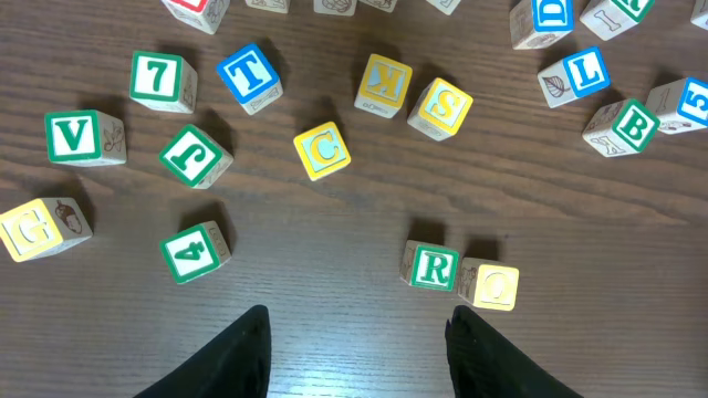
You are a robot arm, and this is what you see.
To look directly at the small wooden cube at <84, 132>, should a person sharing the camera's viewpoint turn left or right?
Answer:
left
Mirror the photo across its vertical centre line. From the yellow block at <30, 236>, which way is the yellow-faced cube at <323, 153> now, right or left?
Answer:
left
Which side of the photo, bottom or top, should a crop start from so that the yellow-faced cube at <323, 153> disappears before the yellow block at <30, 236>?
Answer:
top
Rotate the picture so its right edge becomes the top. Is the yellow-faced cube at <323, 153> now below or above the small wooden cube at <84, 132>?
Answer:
above
